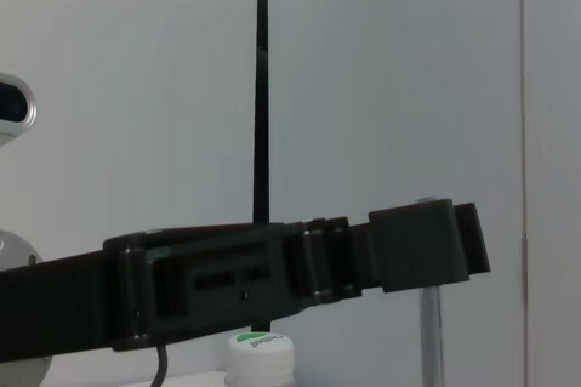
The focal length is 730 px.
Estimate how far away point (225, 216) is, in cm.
86.7
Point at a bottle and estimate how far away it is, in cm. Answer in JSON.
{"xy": [260, 357], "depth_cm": 33.1}
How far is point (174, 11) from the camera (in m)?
0.838
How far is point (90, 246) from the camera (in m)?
0.788
